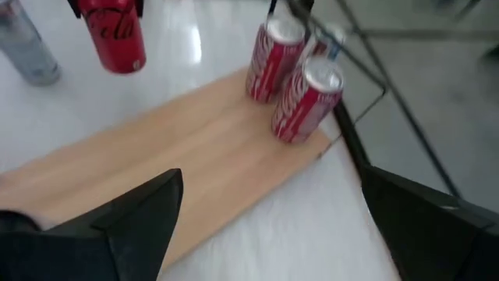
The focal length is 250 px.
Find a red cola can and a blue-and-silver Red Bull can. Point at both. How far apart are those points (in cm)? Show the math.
Red cola can: at (110, 15), depth ≈ 28.6 cm
Blue-and-silver Red Bull can: at (23, 47), depth ≈ 35.3 cm
Offset in the image plane ≈ 15.9 cm
Depth offset = 35.3 - 28.6 = 6.7 cm
Distance = √(offset in the image plane² + depth offset²) = √(15.9² + 6.7²) = 17.3 cm
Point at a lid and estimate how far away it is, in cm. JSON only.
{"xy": [323, 74], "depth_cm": 30.0}
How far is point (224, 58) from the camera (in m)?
0.518
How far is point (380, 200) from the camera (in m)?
0.095
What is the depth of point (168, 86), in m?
0.456
